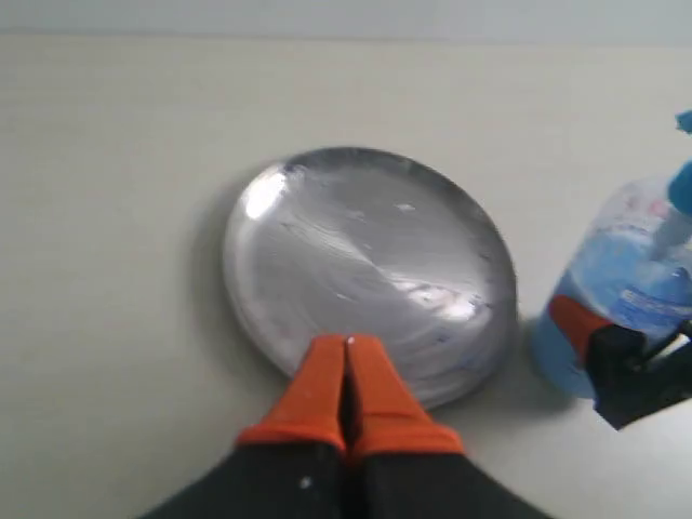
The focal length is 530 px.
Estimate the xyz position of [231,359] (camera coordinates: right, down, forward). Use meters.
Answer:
(-0.080, 0.089, 0.383)

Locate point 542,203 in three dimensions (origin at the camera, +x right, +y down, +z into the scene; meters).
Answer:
(0.211, -0.033, 0.570)

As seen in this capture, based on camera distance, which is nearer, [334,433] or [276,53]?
[334,433]

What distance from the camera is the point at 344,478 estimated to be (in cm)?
10.3

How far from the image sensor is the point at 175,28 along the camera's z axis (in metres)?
0.56

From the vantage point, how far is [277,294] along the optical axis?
0.42 meters

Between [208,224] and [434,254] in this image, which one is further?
[434,254]

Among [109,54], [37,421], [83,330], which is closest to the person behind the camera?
[37,421]

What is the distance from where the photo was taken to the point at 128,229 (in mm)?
421

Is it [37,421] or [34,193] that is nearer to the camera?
[37,421]

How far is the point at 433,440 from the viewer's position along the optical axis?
7.7 cm

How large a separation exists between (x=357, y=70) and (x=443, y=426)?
1.332 feet

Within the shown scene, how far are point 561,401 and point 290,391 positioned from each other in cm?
40.8

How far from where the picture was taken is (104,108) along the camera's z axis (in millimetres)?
488

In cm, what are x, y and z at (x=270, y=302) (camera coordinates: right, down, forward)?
(-5.7, 5.2, 41.6)

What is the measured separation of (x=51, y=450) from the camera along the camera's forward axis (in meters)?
0.32

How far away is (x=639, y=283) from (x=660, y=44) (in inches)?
27.33

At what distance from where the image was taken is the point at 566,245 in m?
0.54

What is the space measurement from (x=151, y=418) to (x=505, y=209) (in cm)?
38.4

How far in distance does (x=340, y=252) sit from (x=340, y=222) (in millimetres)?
33

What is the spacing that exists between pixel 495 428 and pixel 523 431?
24 mm

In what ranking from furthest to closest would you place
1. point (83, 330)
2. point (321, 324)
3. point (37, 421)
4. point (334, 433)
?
point (321, 324)
point (83, 330)
point (37, 421)
point (334, 433)

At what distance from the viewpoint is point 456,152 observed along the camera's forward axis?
0.58 m
